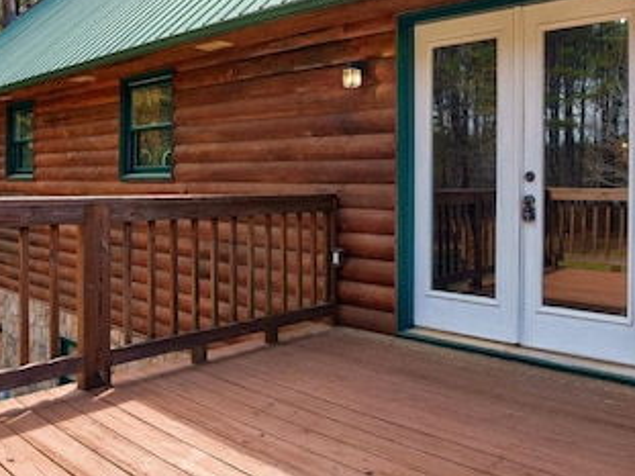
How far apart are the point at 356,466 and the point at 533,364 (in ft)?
4.91

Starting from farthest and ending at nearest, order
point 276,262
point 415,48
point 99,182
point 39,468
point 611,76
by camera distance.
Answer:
point 99,182 > point 276,262 > point 415,48 > point 611,76 > point 39,468

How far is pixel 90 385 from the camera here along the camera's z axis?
3.48 meters

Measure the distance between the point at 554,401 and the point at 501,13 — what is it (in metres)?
2.18

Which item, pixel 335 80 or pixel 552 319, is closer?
pixel 552 319

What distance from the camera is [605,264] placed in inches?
129

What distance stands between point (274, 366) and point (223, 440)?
40.0 inches

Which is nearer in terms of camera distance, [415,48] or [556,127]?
[556,127]

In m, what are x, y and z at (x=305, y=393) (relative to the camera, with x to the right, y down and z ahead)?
(-0.05, 0.77, 3.31)

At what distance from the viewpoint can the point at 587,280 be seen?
3.37 metres

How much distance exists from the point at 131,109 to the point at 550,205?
4.92m

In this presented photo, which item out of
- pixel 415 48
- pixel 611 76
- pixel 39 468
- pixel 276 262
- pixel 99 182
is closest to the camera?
pixel 39 468

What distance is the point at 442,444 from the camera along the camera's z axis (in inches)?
103

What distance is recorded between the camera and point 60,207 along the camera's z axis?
3.30m

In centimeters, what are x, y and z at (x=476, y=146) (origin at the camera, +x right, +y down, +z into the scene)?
(99, -57, 381)

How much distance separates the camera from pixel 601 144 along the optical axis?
10.6ft

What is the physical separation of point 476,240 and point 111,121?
15.9ft

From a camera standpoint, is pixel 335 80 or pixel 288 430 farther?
pixel 335 80

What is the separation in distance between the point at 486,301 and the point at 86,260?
2262 millimetres

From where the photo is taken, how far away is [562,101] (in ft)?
11.1

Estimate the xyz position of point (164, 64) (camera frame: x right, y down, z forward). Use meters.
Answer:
(-1.47, -1.70, 6.19)

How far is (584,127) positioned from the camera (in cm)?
330

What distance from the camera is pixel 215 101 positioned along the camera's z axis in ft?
18.8
